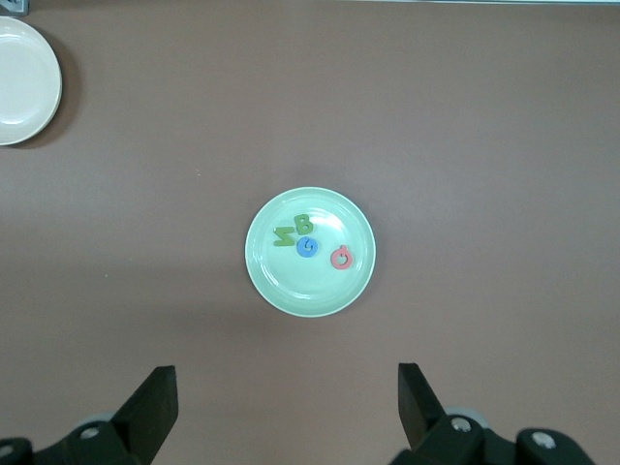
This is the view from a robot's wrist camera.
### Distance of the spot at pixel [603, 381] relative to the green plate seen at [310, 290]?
The distance of the green plate seen at [310, 290] from the spot at pixel [603, 381] is about 18.9 inches.

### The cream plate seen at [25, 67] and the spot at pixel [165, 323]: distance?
Between the cream plate seen at [25, 67] and the spot at pixel [165, 323], the distance is 18.2 inches.

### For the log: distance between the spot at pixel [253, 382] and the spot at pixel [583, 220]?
The straight-line distance between the spot at pixel [253, 382] and the spot at pixel [583, 220] is 22.7 inches.

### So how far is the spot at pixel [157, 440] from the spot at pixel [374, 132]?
The vector from the spot at pixel [157, 440] to the spot at pixel [374, 132] has a length of 21.0 inches.

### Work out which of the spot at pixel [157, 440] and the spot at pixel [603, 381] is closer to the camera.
Measured from the camera, the closer of the spot at pixel [157, 440] and the spot at pixel [603, 381] is the spot at pixel [157, 440].

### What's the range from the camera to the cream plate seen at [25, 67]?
Looking through the camera, the cream plate seen at [25, 67] is about 23.3 inches away.

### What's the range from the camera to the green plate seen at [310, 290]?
The camera sees the green plate seen at [310, 290] at a depth of 23.1 inches.

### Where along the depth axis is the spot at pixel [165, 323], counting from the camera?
From the viewpoint of this photo, the spot at pixel [165, 323] is 23.7 inches away.

